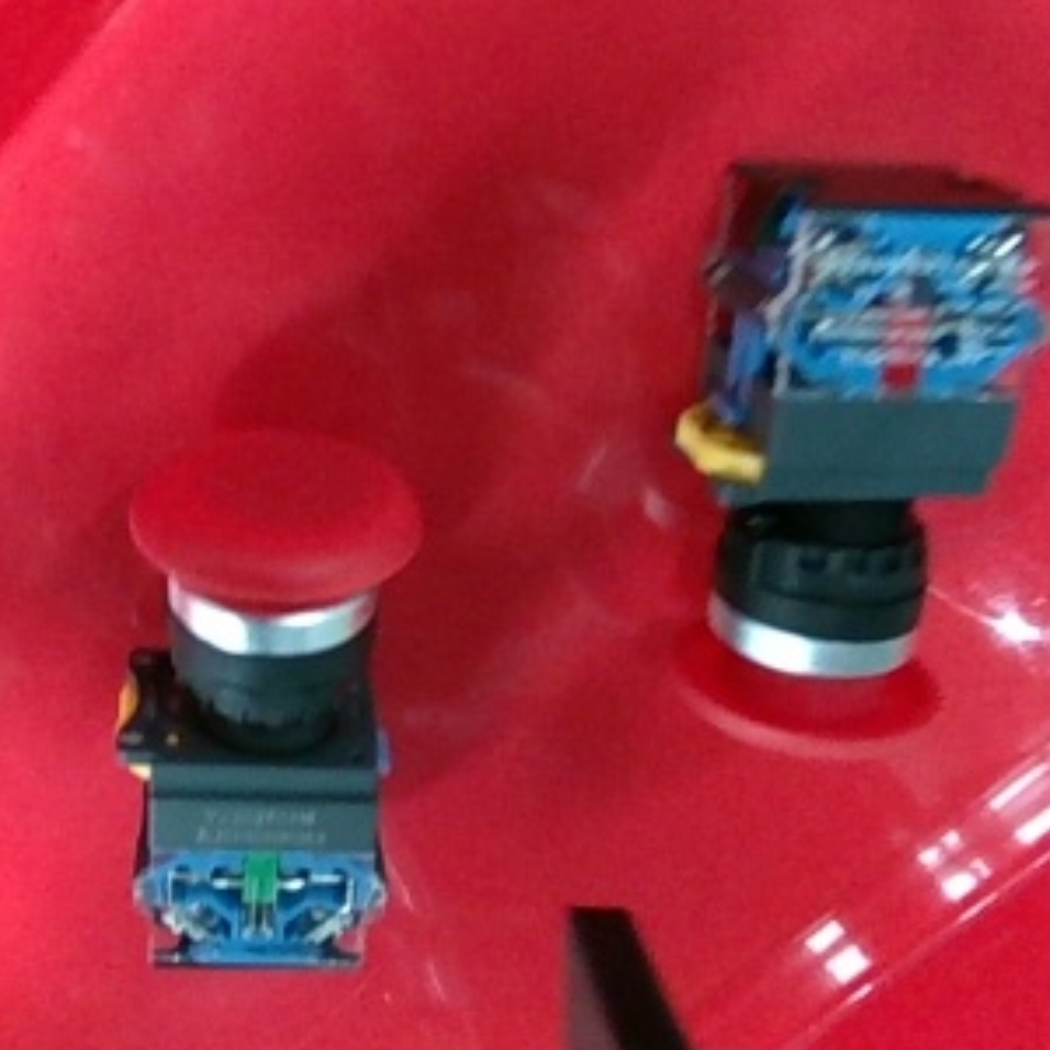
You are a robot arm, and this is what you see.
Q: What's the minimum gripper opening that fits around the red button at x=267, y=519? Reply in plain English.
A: It measures about 3.7 cm.
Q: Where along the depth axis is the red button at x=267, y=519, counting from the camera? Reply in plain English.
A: I'd say 17.3 cm.
